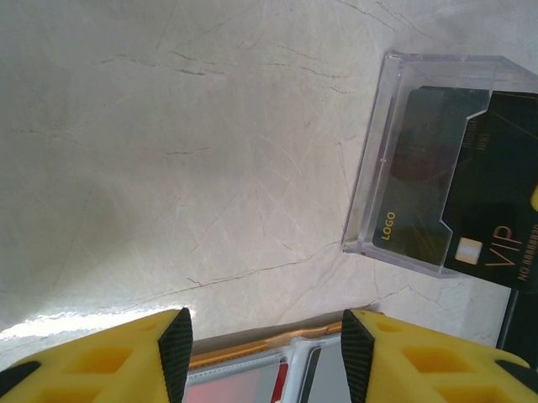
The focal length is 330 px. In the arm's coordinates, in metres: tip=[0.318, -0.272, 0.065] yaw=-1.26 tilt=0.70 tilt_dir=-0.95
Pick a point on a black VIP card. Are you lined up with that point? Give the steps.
Black VIP card: at (475, 228)
Where the gripper would land if it went straight down: (191, 269)
Offset right in the picture ≈ 0.117 m
Offset up in the picture ≈ 0.005 m
Picture right, in the arm's axes = (cos(yaw), sin(yaw)) = (cos(-1.26), sin(-1.26)) = (0.306, -0.952)
Picture up, in the arm's axes = (-sin(yaw), cos(yaw)) = (0.952, 0.306)
Move = offset right * picture right + offset up * picture up = 0.117 * (0.306, -0.952) + 0.005 * (0.952, 0.306) = (0.041, -0.110) m
Target = tip + move = (0.318, -0.272) + (0.041, -0.110) = (0.359, -0.382) m
Length of the move = sqrt(0.041^2 + (-0.110)^2) = 0.117 m
Lined up (within 0.02 m)? 0.117 >= 0.02, so no
